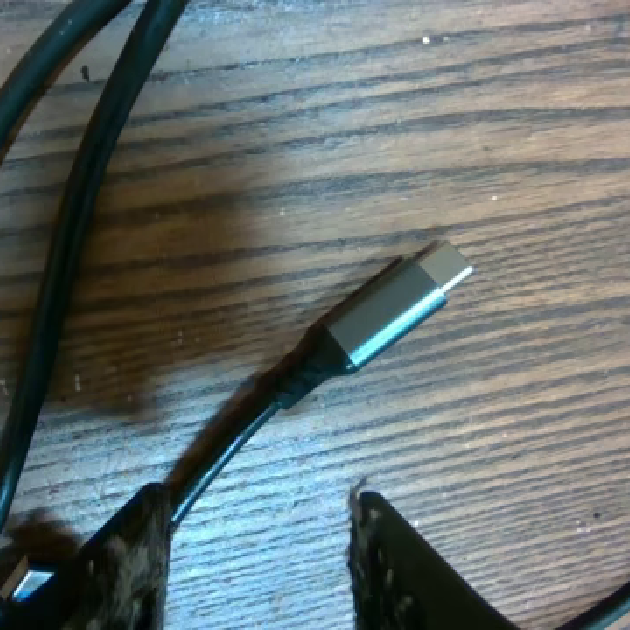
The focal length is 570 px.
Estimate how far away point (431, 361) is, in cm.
11.6
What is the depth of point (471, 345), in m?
0.117
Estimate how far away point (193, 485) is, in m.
0.111
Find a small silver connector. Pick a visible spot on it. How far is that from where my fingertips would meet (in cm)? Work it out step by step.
Where the fingertips would meet: at (263, 517), depth ≈ 9.5 cm
Small silver connector: at (401, 296), depth ≈ 10.3 cm
Ahead = object depth - fingertip depth = 10.3 - 9.5 = 0.8 cm
Right of the fingertips ≈ 2.5 cm
Down from the fingertips ≈ -3.7 cm
Total distance = sqrt(ahead^2 + right^2 + down^2) = sqrt(0.8^2 + 2.5^2 + (-3.7)^2) = 4.5 cm
